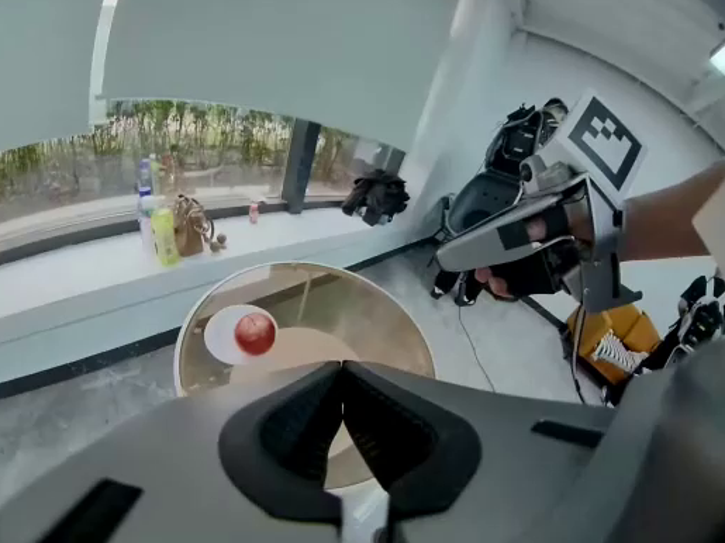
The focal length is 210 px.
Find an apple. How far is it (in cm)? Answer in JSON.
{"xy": [256, 332], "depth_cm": 37.4}
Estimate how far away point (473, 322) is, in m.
1.46
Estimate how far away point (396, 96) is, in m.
1.09
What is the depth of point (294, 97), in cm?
73.1
